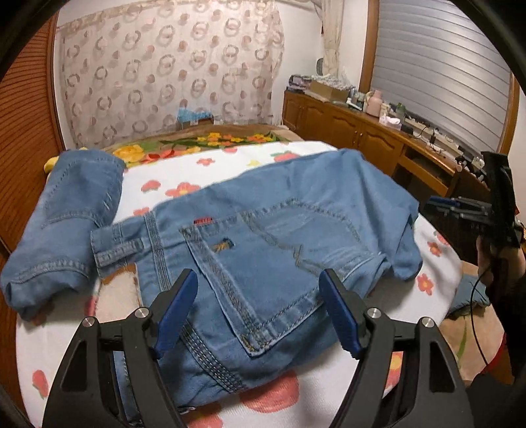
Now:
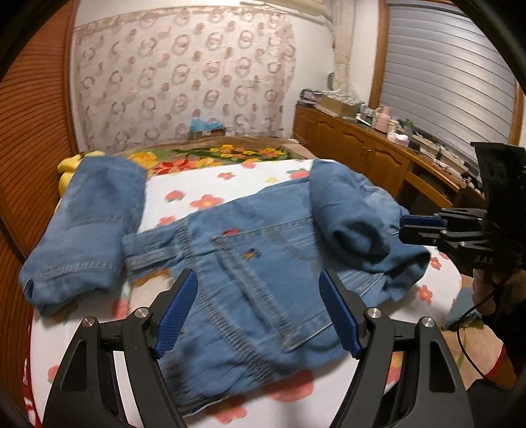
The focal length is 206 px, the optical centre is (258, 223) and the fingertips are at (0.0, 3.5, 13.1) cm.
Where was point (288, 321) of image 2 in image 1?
[254, 319]
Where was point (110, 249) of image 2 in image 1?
[79, 246]
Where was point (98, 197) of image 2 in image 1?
[72, 193]
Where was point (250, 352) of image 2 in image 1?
[211, 359]
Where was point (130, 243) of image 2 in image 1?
[98, 238]
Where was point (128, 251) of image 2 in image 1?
[96, 247]
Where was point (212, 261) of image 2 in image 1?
[181, 254]
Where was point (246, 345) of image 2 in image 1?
[205, 350]
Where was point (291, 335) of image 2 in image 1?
[257, 337]
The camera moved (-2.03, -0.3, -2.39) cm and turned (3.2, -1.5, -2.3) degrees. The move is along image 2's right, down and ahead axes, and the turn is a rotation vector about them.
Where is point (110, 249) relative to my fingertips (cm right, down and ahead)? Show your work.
In image 1: (79, 246)
Lens distortion: too large to triangulate
Depth ≈ 16.7 cm
Right of the camera ≈ -14.8 cm
Down from the camera ≈ 2.6 cm
Offset = (right, down, depth) − fingertips = (-14.8, 2.6, 16.7) − (0.0, 3.5, 13.1) = (-14.8, -0.9, 3.6) cm
Between the fingers? no
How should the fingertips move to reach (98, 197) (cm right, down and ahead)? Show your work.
In image 1: (72, 193)
Lens distortion: too large to triangulate
Depth ≈ 21.6 cm
Right of the camera ≈ -21.7 cm
Down from the camera ≈ -3.6 cm
Offset = (right, down, depth) − fingertips = (-21.7, -3.6, 21.6) − (0.0, 3.5, 13.1) = (-21.7, -7.1, 8.5) cm
Between the fingers? no
